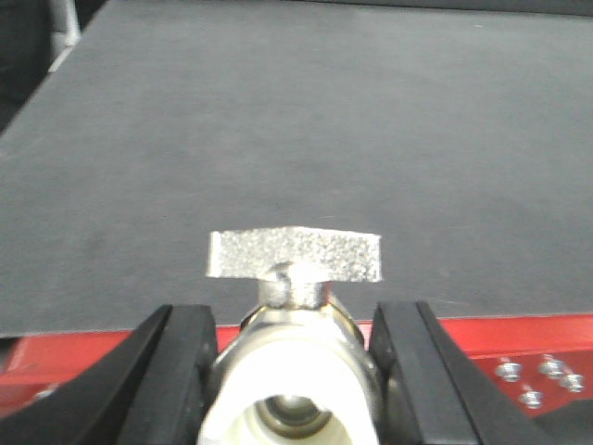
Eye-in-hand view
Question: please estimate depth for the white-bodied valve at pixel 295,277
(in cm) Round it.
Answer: The depth is 12 cm.

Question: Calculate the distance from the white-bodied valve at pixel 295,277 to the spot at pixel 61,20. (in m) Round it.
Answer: ~1.39 m

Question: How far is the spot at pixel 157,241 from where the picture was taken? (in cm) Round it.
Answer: 42 cm.

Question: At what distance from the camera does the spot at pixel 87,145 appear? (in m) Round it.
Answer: It's 0.54 m away.

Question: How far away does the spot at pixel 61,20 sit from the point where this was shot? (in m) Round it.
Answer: It's about 1.26 m away.

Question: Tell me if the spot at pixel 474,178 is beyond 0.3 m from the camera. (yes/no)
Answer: Yes.

